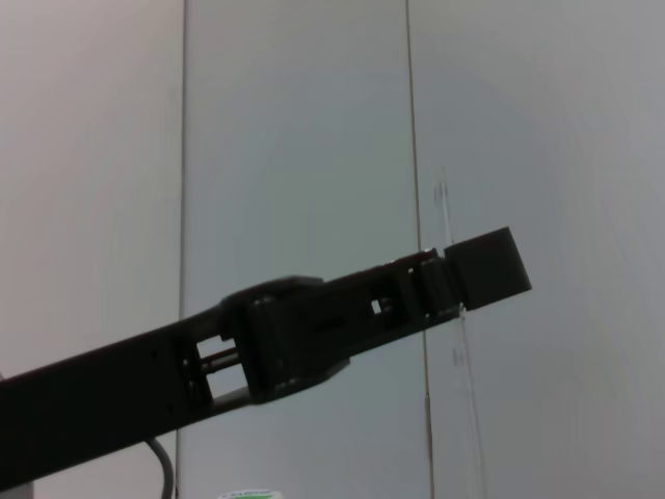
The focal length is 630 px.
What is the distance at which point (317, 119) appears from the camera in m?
0.659

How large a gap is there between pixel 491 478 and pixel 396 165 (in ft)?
0.902

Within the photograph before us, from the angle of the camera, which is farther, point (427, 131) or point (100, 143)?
point (100, 143)

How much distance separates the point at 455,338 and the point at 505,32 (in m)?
0.247

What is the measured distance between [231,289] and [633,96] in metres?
0.480

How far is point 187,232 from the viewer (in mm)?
820

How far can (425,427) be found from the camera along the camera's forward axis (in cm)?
52.8

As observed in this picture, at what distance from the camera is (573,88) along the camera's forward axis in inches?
18.03

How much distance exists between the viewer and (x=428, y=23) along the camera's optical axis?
0.561 meters

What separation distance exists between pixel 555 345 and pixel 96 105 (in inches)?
23.05

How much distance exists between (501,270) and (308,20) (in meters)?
0.598

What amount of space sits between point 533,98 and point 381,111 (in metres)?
0.156

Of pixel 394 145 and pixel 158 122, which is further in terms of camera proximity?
pixel 158 122

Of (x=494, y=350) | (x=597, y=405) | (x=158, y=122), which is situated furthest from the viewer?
(x=158, y=122)

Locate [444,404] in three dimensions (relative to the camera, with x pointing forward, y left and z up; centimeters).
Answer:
(51.6, -8.6, -12.6)

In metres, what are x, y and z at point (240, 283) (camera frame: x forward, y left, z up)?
(0.733, 0.115, -0.037)

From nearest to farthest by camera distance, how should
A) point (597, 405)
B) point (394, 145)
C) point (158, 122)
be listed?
point (597, 405) < point (394, 145) < point (158, 122)

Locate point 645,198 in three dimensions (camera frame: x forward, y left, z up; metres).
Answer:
(0.416, -0.200, 0.035)

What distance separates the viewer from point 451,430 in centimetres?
51.0

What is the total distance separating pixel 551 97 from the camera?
0.470 meters

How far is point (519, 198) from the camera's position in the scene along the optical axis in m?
0.482

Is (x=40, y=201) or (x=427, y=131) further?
(x=40, y=201)

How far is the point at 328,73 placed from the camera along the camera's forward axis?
0.651m
